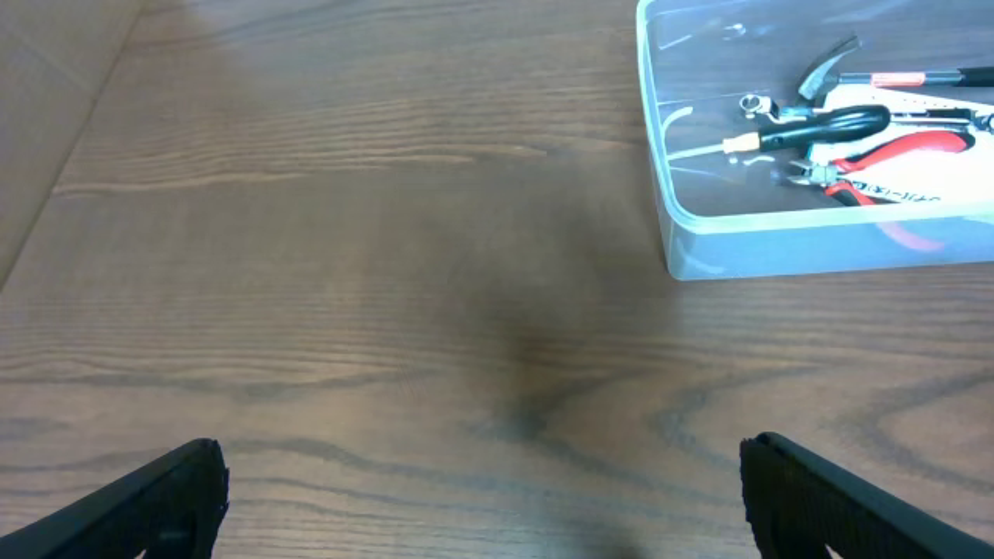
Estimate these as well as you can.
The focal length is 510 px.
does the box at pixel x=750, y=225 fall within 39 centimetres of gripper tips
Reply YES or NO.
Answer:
YES
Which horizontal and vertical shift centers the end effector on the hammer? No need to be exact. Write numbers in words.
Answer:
Right twenty-two centimetres / up four centimetres
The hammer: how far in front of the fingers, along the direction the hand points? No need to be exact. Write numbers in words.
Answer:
Thirty-one centimetres
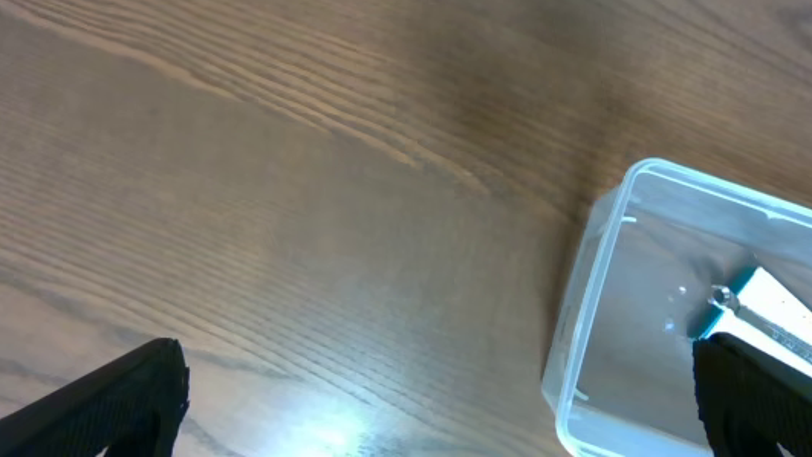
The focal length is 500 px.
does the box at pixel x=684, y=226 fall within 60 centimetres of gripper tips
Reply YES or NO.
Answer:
YES
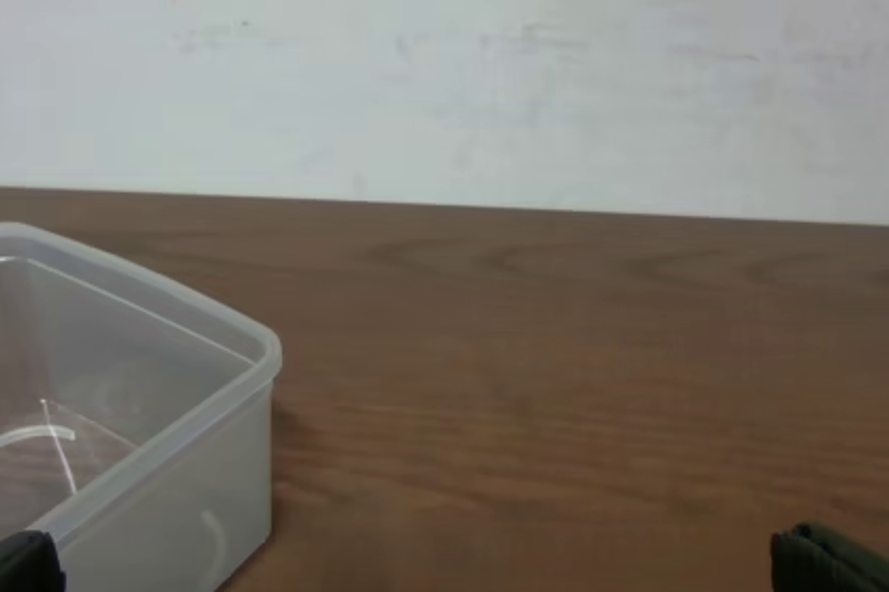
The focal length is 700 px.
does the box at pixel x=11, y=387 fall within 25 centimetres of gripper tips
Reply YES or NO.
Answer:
NO
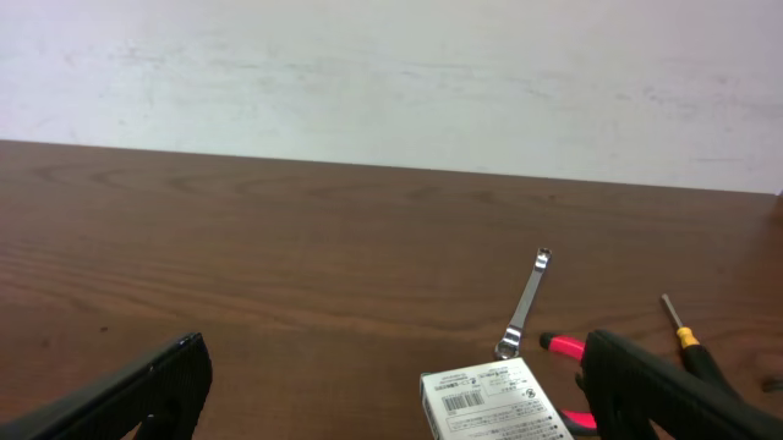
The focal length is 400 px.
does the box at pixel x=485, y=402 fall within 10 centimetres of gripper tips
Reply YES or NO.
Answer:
NO
